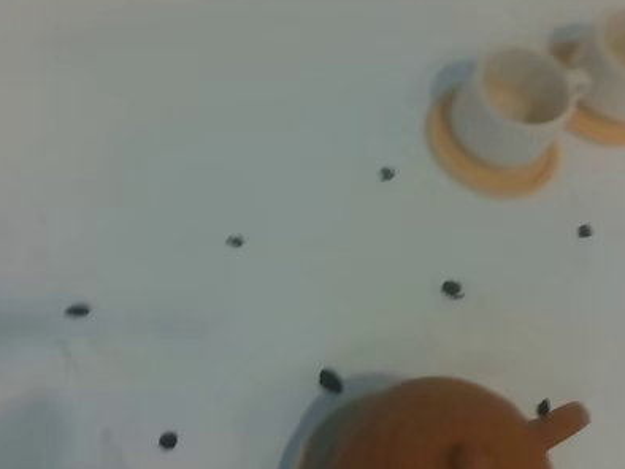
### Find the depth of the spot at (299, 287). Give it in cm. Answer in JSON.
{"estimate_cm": 43.3}

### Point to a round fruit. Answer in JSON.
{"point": null}

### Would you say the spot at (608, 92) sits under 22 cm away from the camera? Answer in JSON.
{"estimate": false}

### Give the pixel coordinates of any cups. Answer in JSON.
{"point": [514, 102]}

